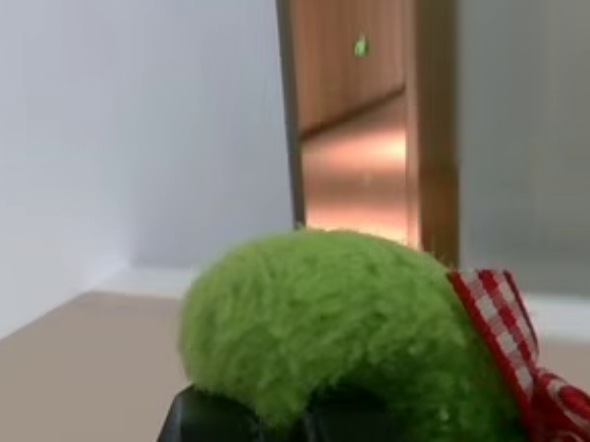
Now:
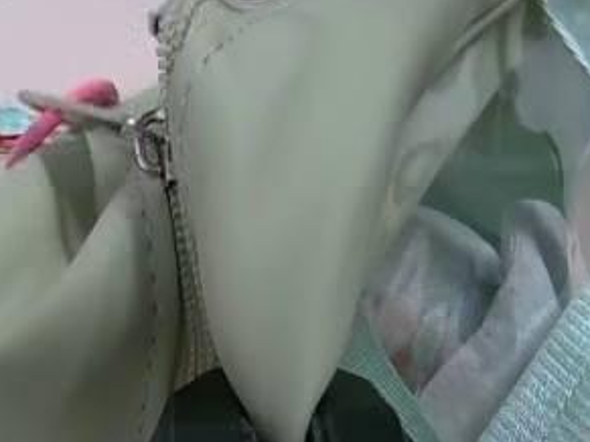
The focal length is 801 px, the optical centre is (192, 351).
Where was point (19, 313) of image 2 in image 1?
out of view
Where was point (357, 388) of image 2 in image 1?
on the gripper
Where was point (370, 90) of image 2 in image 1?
out of view
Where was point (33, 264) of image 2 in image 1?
out of view
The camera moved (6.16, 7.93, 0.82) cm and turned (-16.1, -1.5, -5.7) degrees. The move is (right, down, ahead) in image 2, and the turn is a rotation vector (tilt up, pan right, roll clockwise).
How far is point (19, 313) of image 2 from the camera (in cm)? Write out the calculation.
Same point in image 1: out of view, so can't triangulate
Depth by eye ≈ 10.7 cm
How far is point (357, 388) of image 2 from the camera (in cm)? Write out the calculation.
Same point in image 1: it moves with the camera, so can't triangulate
Depth by eye ≈ 7.7 cm
